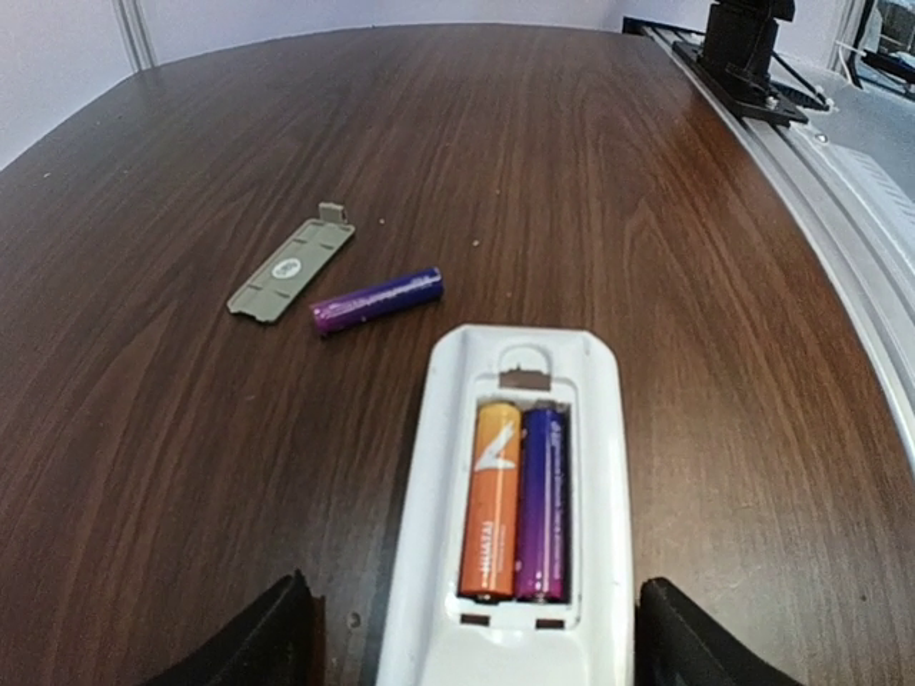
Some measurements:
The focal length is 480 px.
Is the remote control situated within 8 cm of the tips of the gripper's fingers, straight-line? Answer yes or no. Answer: Yes
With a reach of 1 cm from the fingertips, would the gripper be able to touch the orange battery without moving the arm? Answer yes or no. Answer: No
